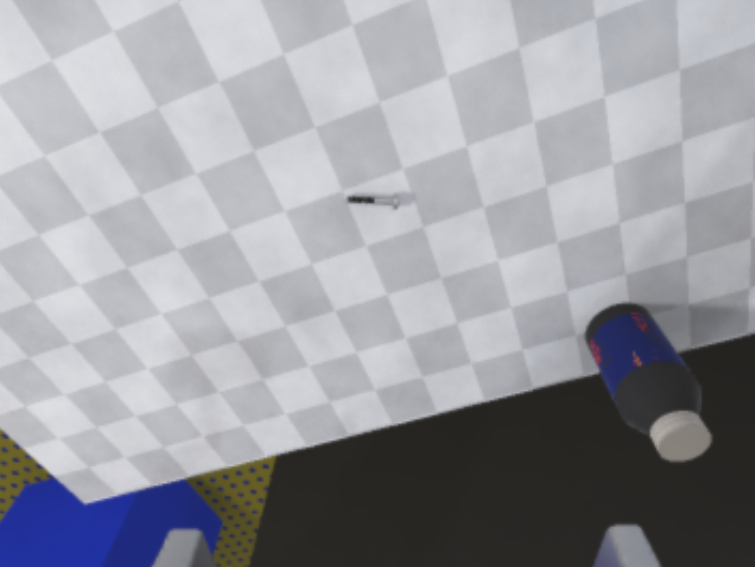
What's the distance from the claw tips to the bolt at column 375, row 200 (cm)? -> 26.4
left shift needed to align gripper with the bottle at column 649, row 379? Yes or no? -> No.
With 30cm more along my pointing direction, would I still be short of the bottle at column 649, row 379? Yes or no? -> No.
